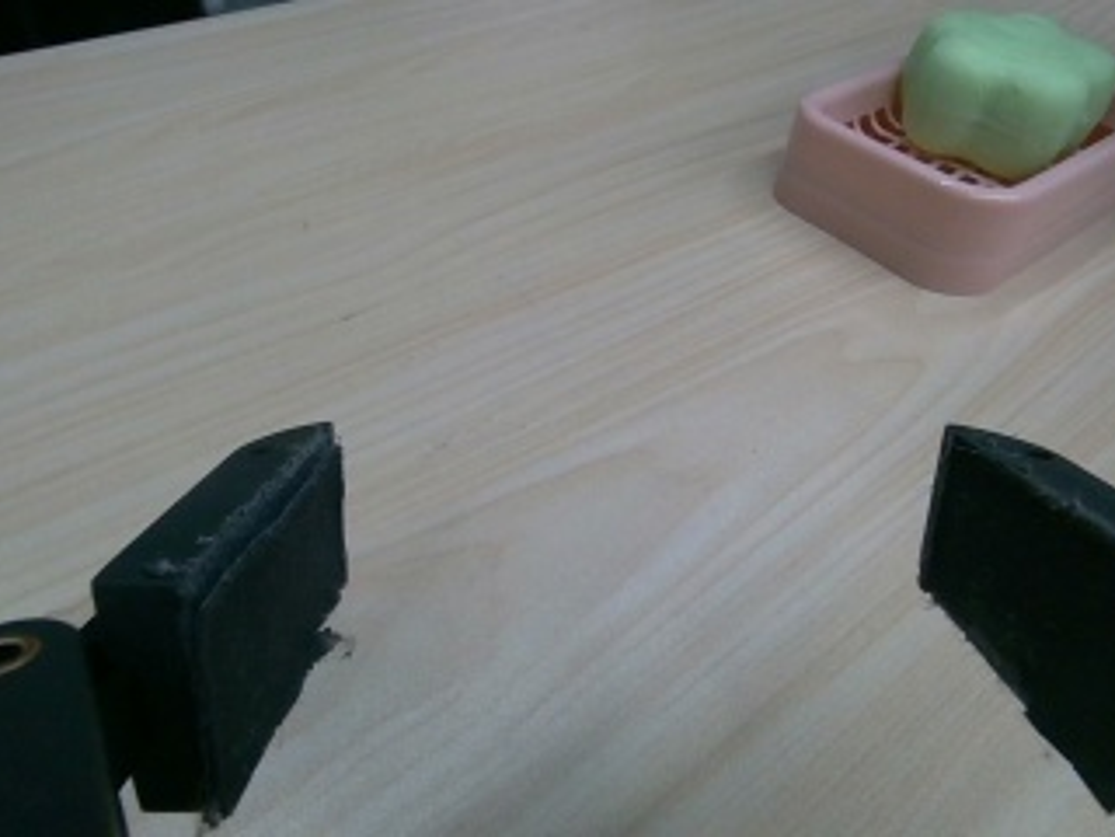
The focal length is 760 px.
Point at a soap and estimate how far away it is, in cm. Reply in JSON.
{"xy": [1001, 88], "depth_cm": 23.7}
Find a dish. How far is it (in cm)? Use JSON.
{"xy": [963, 193], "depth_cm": 22.2}
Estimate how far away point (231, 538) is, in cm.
6.9
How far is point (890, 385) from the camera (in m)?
0.212
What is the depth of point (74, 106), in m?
0.305
